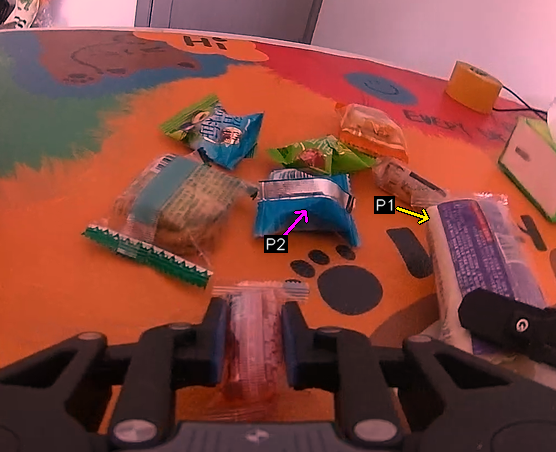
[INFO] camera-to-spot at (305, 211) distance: 207 mm
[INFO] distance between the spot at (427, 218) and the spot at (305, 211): 68 mm
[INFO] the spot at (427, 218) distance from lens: 214 mm
